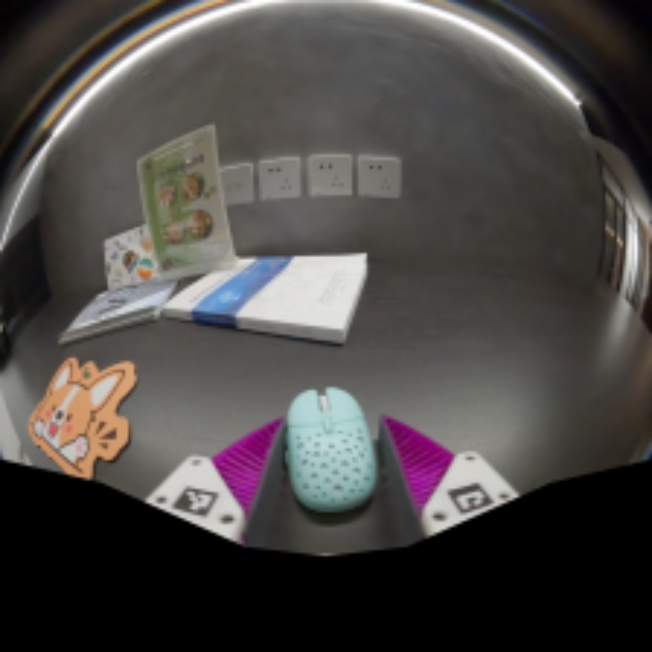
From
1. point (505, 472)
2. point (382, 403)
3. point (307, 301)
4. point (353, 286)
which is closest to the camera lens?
point (505, 472)

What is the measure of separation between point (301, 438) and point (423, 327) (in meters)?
0.236

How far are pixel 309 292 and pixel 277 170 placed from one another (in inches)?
11.52

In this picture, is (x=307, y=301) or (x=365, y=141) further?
(x=365, y=141)

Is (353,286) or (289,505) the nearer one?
(289,505)

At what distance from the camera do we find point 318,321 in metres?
0.300

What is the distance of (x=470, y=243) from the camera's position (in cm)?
51.2

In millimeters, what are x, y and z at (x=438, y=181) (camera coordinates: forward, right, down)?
(446, 240, -309)

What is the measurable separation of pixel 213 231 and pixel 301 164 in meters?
0.222

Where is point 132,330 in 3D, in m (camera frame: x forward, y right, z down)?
(0.338, -0.329, 0.009)

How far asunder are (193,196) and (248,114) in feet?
0.710

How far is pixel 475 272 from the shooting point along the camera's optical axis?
19.49 inches

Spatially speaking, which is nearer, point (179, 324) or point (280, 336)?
point (280, 336)

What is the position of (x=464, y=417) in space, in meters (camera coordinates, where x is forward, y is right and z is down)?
(0.193, 0.123, 0.083)

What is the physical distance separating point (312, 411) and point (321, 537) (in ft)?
0.290

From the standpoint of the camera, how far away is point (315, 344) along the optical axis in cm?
29.6

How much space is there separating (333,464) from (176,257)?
0.534 meters

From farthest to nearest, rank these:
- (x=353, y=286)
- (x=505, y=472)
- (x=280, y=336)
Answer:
(x=353, y=286)
(x=280, y=336)
(x=505, y=472)

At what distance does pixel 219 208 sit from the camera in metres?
0.421

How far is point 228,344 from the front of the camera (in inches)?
11.81

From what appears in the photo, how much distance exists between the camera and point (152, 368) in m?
0.260

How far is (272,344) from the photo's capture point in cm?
29.9

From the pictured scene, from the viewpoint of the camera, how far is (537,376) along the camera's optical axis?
218mm
